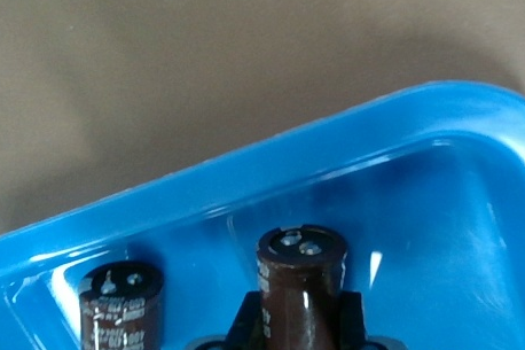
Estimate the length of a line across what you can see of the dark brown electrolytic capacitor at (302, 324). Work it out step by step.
Real size ≈ 2.5 cm
Edge pixels: (263, 324), (339, 324)
Apparent size = 339 - 263 = 76 px
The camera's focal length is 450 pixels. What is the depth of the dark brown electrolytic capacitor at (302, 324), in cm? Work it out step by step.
Distance = focal length · real size / apparent size = 450 · 2.5 / 76 = 14.8 cm
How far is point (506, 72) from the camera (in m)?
0.140
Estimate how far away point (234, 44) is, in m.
0.151
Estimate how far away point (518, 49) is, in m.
0.137
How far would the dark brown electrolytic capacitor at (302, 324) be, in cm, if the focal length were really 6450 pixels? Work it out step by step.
Distance = focal length · real size / apparent size = 6450 · 2.5 / 76 = 212.2 cm
